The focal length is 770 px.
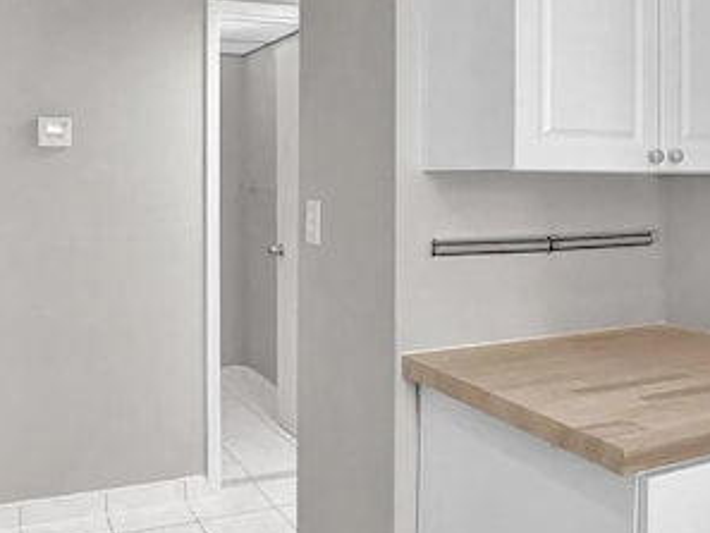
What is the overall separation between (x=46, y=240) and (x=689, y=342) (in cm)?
229

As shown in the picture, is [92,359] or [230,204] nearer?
[92,359]

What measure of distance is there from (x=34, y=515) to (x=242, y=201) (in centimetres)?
248

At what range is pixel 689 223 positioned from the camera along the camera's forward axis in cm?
219

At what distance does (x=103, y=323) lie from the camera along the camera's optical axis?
10.3 ft

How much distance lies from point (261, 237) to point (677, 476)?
358cm

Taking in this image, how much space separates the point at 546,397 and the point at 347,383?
709 mm

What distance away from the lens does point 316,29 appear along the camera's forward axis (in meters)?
2.24

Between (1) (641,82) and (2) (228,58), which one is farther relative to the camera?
(2) (228,58)

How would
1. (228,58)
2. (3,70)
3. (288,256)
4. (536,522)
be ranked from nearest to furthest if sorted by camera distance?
(536,522) → (3,70) → (288,256) → (228,58)

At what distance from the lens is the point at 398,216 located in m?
1.88

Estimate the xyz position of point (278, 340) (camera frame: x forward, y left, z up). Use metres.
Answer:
(4.32, 0.43, -0.40)

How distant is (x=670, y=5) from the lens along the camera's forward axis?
174 cm

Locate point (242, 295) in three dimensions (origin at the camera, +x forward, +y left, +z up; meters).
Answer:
(5.12, 0.76, -0.18)

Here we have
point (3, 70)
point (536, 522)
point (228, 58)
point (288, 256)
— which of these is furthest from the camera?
point (228, 58)

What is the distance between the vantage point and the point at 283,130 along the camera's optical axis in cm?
410

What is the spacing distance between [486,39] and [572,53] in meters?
0.18

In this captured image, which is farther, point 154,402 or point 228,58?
point 228,58

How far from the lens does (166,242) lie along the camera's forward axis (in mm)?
3196

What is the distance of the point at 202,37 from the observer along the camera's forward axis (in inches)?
124

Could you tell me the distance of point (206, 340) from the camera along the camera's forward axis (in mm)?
3316

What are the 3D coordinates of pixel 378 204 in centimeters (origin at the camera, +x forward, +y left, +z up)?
(195, -6, 16)

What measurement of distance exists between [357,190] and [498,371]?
23.5 inches
